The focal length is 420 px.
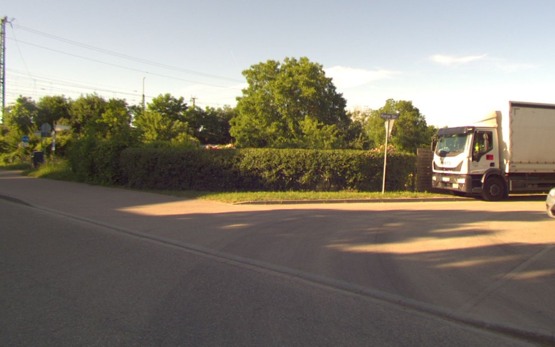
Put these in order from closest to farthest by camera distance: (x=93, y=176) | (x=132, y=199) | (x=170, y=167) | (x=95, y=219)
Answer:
1. (x=95, y=219)
2. (x=132, y=199)
3. (x=170, y=167)
4. (x=93, y=176)

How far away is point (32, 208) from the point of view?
14.1m

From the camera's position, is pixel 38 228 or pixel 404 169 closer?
pixel 38 228

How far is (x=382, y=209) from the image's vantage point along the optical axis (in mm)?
12781

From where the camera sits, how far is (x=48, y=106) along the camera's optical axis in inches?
2534

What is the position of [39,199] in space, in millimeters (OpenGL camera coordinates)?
(-8563, -879, -16379)

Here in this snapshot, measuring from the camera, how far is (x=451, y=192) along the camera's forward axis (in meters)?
15.2

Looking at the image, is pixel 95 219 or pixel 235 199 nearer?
pixel 95 219

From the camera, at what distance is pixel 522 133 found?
1482cm

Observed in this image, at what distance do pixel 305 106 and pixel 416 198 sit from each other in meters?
35.5

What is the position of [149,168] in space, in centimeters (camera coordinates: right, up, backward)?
(-520, 23, -1803)

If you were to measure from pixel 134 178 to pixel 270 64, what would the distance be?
3823 centimetres

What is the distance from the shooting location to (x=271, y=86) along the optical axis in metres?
49.8

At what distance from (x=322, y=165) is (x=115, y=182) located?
31.0 ft

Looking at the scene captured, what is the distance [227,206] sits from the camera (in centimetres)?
1350

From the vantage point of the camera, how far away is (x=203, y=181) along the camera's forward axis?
17.1 m

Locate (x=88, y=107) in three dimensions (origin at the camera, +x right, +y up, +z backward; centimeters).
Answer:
(-2695, 930, -6312)

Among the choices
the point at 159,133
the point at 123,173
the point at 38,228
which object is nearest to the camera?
the point at 38,228

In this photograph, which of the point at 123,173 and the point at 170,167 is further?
the point at 123,173

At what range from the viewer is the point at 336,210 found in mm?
12668

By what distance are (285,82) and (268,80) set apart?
155 inches

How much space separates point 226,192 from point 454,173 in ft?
28.5

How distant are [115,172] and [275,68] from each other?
38.3 m
